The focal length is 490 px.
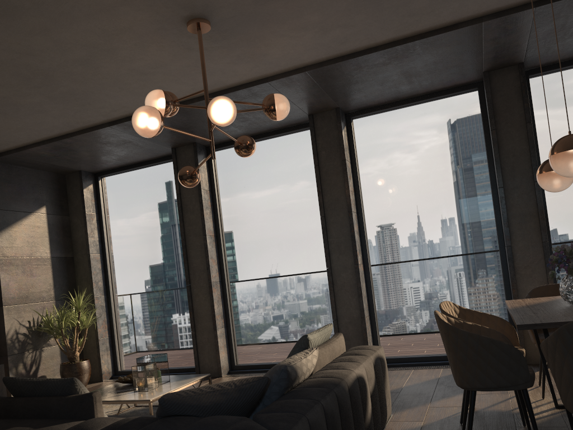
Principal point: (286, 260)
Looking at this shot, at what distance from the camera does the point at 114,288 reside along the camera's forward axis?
7.20 m

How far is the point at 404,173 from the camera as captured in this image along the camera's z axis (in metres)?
5.66

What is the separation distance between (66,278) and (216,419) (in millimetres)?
5711

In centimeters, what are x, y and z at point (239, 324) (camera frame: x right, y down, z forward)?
(-62, 84, 646)

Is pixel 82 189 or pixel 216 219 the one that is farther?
pixel 82 189

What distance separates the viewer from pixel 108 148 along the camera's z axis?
6177mm

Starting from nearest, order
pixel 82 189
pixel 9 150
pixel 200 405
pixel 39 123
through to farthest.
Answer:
1. pixel 200 405
2. pixel 39 123
3. pixel 9 150
4. pixel 82 189

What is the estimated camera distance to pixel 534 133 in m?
5.13

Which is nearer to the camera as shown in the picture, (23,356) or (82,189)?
(23,356)

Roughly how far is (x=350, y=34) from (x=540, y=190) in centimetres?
245

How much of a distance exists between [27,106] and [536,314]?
15.4ft

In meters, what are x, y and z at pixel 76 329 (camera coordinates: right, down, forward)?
(-2.82, 0.93, 6.64)

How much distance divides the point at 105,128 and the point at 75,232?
2.24 metres

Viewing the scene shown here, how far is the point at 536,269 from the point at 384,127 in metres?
2.27

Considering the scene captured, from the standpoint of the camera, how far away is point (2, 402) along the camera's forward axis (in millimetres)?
2617

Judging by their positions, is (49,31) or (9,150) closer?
(49,31)

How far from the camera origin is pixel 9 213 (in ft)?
20.5

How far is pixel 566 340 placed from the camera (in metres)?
2.10

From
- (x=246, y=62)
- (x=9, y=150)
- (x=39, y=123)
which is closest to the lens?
(x=246, y=62)

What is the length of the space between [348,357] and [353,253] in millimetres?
2589

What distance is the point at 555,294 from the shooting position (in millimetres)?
4100

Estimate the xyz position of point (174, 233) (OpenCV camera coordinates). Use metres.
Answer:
(-1.55, -0.37, 6.82)

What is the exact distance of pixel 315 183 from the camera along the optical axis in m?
6.05
